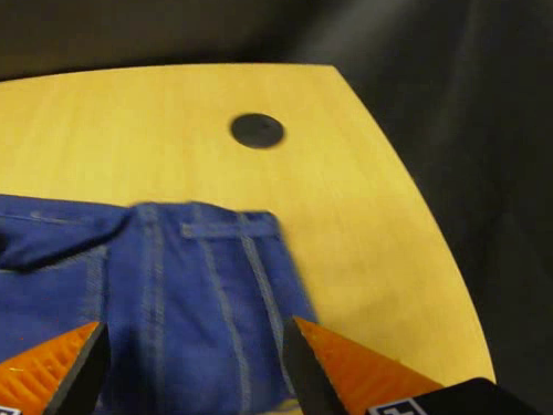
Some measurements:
The depth of pixel (502, 200) is 22.8 in.
The distance between the lens and pixel (346, 211) is 11.8 in.
The range from the camera to pixel (30, 81) is 13.5 in.
Relative to the camera, pixel (363, 384) sits at a depth of 4.0 in.
The camera is separated from pixel (229, 335) by 7.2 in.
Pixel (414, 280) sits 10.5 in from the camera.
